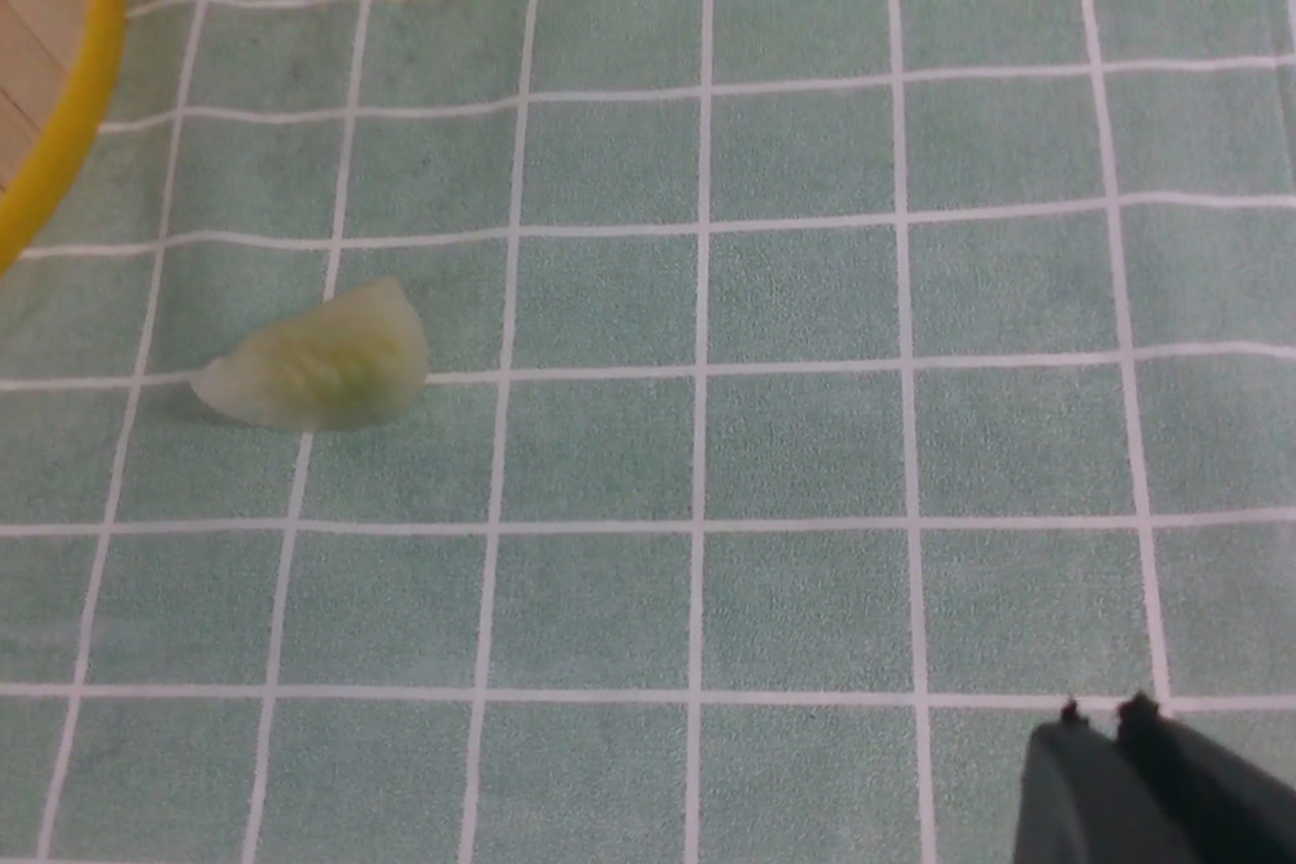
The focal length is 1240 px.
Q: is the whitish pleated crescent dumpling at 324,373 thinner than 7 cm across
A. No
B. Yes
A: B
